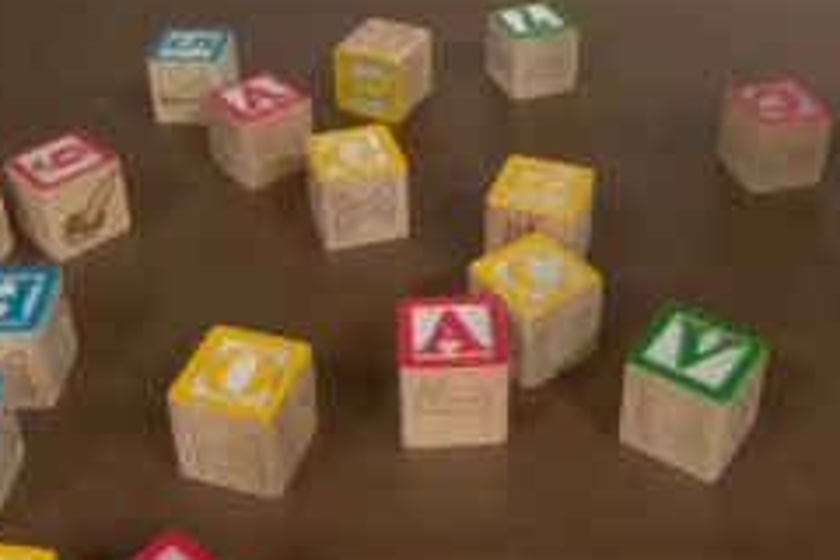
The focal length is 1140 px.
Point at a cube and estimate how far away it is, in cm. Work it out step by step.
Location: (698, 358)
Edge pixels: (661, 456), (723, 323)
Size in pixels = √((723 - 661)² + (456 - 323)²) = 147 px
Real size ≈ 4.1 cm
Distance from the camera = focal length · real size / size in pixels = 1140 · 4.1 / 147 = 31.8 cm
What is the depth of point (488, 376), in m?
0.31
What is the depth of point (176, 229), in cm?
41.3
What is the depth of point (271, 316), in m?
0.37
